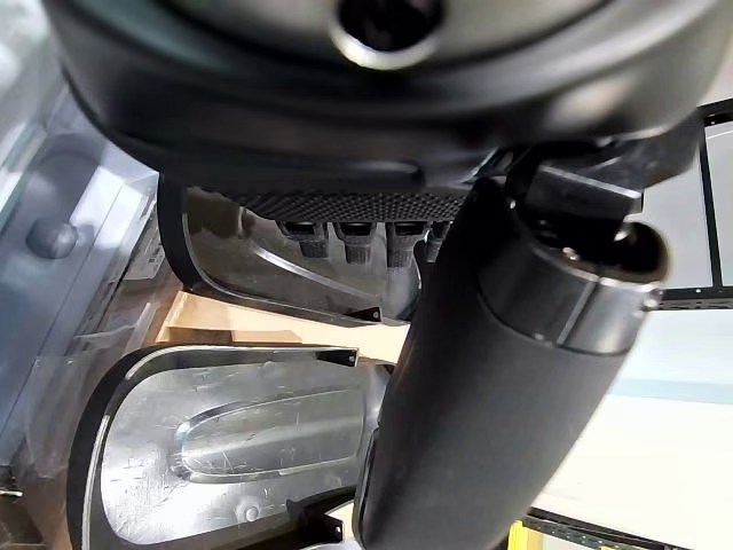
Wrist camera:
Query: Tell me by how much pixel (x=340, y=495) is farther from the camera than pixel (x=203, y=40). I need it in inches. Tell me briefly.
Result: Looks like 10.7 inches.
Query: In this image, which is closer: pixel (x=493, y=435) or pixel (x=150, y=350)? Tell me briefly.
Result: Pixel (x=493, y=435), I think.
Query: Can you tell how far pixel (x=247, y=186) is from the camera? I need it in inches. Tell me briefly.
Result: 2.6 inches, roughly.
